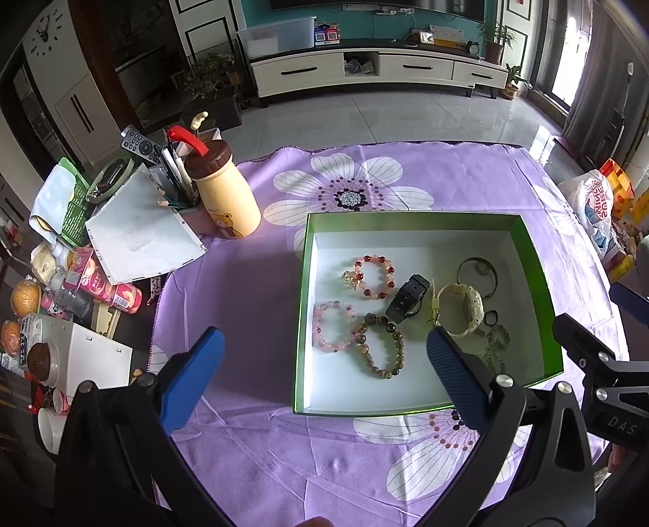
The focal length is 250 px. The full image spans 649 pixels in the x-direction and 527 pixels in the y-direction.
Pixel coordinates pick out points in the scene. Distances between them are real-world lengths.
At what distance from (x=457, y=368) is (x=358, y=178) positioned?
1.220 ft

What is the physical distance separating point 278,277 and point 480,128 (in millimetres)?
1686

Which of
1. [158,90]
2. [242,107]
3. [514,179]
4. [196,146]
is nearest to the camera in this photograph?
[196,146]

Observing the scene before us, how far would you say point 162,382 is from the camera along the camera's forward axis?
0.064m

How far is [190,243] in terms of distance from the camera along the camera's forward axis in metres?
0.313

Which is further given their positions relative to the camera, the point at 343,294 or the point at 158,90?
the point at 158,90

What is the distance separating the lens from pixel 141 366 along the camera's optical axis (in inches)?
10.46

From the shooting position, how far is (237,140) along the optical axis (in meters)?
1.347

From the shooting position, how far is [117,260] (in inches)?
9.54

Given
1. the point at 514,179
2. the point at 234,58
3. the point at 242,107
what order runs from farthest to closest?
1. the point at 242,107
2. the point at 234,58
3. the point at 514,179

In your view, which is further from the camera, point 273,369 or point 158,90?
point 158,90

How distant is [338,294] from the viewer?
298mm

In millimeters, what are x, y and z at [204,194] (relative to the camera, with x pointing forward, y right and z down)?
(289, -155, -81)

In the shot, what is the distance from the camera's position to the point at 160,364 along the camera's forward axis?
0.863 feet

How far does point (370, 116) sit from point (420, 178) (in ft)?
3.907

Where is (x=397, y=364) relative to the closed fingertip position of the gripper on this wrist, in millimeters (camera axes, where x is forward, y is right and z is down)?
(114, 80, 82)

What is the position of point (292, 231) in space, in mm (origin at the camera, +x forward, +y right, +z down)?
(355, -46, -36)

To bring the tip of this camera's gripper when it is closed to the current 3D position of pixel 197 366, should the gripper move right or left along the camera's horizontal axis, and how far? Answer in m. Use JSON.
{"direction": "left", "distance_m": 0.049}

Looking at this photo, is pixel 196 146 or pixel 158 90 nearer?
pixel 196 146

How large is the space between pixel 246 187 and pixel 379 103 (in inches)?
59.59

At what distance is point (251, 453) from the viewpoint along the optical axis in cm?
20.5

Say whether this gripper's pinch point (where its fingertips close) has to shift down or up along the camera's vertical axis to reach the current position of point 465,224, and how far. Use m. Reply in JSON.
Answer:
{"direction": "up", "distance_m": 0.075}

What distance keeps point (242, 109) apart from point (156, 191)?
5.285 ft

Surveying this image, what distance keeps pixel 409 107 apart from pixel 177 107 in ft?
7.456

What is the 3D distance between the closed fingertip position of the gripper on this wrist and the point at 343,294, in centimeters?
16.8

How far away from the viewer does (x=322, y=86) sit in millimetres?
1471

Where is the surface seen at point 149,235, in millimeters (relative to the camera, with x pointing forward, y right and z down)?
(299, -256, -31)
